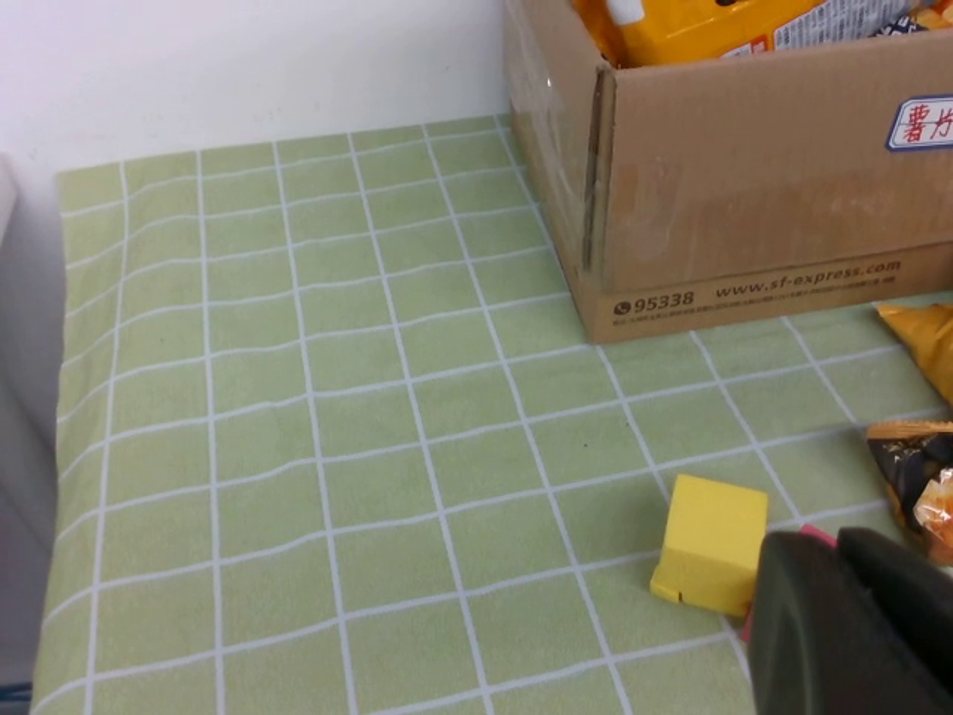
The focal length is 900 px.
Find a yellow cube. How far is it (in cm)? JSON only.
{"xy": [712, 544], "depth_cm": 35.1}
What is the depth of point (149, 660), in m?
0.365
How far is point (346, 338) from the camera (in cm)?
49.0
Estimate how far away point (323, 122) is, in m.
0.624
